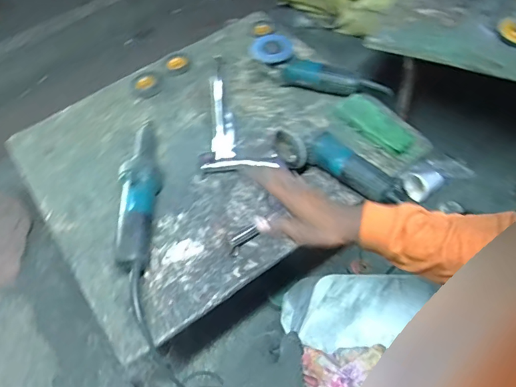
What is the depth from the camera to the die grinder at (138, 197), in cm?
88.6
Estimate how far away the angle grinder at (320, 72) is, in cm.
102.1
